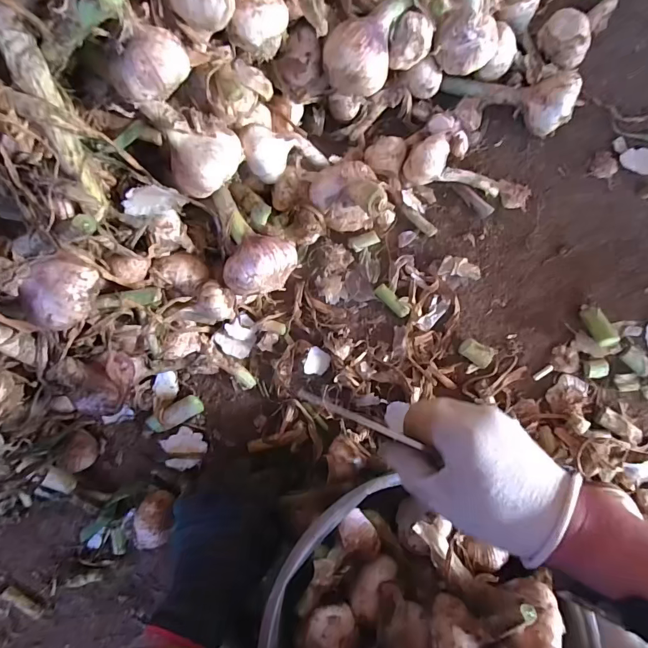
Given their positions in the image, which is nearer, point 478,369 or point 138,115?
point 138,115

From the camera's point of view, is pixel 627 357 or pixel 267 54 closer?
pixel 267 54

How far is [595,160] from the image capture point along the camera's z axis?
0.443m

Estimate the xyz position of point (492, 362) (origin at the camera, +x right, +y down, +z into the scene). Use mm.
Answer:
(187, 42, 439)

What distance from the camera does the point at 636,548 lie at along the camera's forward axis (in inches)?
8.34

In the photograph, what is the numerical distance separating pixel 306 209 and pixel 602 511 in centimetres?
35.1

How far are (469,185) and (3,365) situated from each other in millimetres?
474

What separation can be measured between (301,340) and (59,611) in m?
0.434

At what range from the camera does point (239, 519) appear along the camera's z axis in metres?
0.348

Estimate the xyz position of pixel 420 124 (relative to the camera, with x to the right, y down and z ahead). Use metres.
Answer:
(0.112, -0.230, 0.458)

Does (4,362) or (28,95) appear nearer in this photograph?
(28,95)

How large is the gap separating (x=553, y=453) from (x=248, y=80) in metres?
0.473

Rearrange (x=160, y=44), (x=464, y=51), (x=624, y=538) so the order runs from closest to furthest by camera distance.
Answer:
(x=624, y=538) < (x=160, y=44) < (x=464, y=51)

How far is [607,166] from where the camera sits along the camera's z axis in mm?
440

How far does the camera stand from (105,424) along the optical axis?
0.468 m

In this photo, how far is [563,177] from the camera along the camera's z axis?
44.7 cm

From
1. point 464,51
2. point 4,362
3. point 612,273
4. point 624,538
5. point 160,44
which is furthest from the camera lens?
point 612,273

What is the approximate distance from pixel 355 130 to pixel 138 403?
402 mm

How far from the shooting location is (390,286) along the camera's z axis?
0.451m

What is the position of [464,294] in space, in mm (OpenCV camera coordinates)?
(158, -33, 448)

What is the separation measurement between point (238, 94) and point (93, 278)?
0.625 ft

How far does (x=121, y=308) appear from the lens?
35.4cm

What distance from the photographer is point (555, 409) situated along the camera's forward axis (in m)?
0.428
